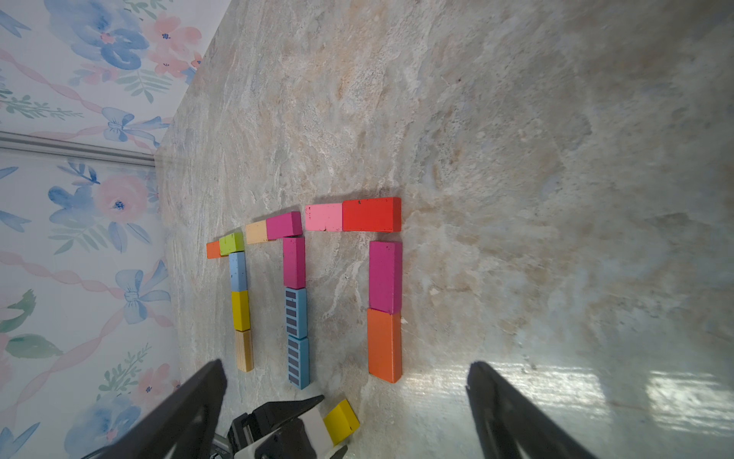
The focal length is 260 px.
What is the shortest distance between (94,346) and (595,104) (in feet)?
3.251

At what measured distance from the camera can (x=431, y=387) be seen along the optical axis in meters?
0.231

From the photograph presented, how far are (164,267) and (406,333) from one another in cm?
83.1

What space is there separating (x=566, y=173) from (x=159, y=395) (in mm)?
972

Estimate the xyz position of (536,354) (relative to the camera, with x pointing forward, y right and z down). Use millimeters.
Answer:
(180, 131, 81)

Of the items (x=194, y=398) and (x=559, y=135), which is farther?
(x=559, y=135)

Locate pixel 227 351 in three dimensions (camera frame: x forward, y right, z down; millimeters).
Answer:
(493, -237, 217)

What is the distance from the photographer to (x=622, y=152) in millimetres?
151

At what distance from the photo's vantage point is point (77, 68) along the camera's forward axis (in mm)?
525

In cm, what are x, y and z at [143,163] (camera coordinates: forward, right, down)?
(81.3, -65.4, -19.4)

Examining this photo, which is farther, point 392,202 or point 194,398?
point 392,202

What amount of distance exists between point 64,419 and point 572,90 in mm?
1014

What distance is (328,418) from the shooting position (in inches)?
11.56

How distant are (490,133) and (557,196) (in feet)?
0.203

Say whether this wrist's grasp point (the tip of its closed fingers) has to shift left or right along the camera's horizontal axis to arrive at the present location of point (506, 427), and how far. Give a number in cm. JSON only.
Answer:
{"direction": "right", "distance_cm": 4.4}

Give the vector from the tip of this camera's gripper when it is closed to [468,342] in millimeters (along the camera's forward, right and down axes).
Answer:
(114, 95, 35)

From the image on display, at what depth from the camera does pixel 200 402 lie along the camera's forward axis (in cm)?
7.9

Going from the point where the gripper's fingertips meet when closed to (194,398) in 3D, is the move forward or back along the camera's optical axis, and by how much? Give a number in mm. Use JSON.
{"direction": "back", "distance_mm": 19}

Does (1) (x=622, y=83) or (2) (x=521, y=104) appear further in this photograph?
(2) (x=521, y=104)

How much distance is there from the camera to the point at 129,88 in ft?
1.947

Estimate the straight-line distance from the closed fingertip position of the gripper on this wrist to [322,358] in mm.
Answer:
250

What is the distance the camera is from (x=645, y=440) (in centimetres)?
14.8

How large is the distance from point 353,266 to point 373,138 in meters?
0.128

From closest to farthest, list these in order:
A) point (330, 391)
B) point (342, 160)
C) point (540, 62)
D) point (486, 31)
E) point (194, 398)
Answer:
1. point (194, 398)
2. point (540, 62)
3. point (486, 31)
4. point (342, 160)
5. point (330, 391)

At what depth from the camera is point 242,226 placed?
445 millimetres

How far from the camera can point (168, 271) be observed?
2.424 ft

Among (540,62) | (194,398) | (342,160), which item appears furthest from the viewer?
(342,160)
